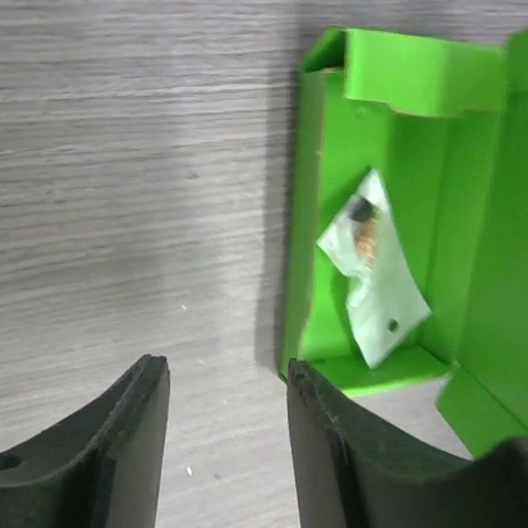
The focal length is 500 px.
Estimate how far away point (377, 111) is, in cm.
20.3
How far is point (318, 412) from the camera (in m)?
0.099
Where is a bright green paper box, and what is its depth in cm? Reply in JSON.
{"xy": [508, 152], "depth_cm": 19.1}
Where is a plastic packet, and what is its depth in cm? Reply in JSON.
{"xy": [359, 242], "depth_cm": 20.6}
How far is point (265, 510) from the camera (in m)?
0.251
